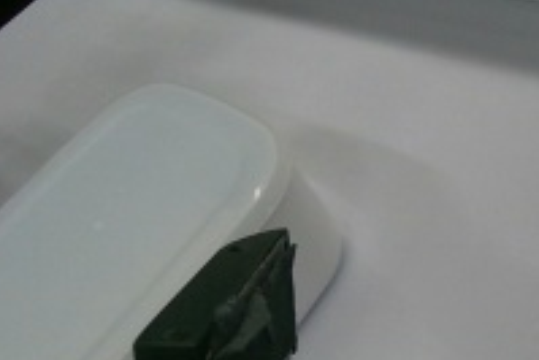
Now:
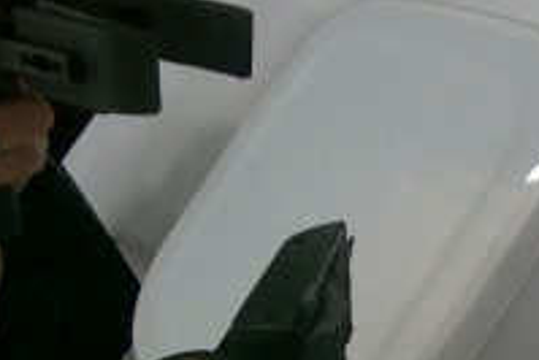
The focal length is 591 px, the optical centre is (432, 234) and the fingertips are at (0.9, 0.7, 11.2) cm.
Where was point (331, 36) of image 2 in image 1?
[131, 105]
